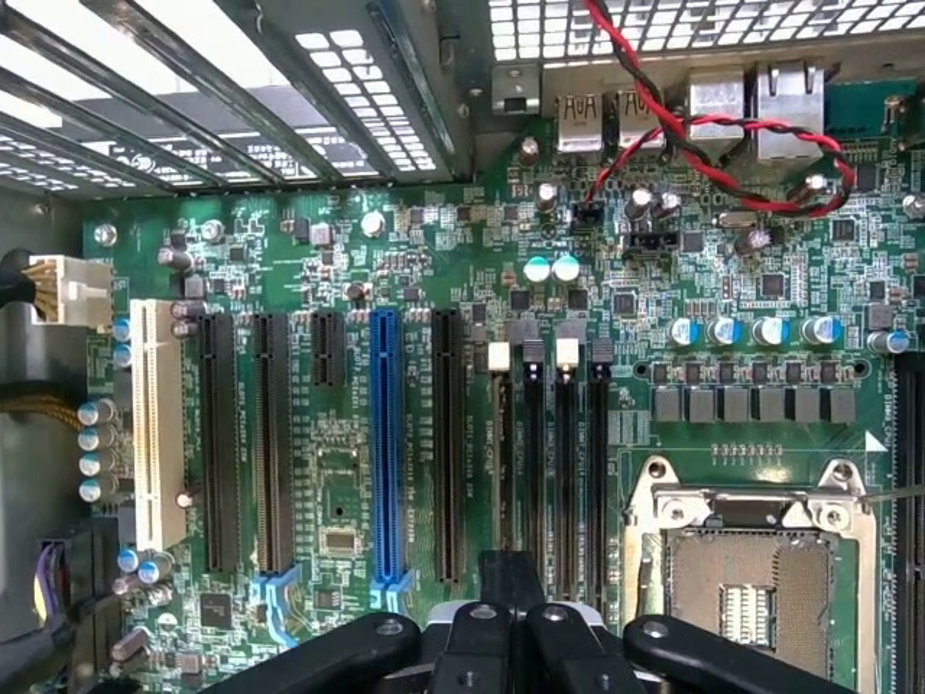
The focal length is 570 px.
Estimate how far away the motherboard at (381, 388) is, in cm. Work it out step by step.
Physical size ≈ 27.7 cm
Edges: (88, 388), (914, 389)
Apparent size = √((914 - 88)² + (389 - 388)²) = 826 px
Depth = focal length · physical size / apparent size = 570 · 27.7 / 826 = 19.1 cm
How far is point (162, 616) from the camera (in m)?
0.209
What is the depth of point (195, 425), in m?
0.204
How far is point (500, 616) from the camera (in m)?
0.099
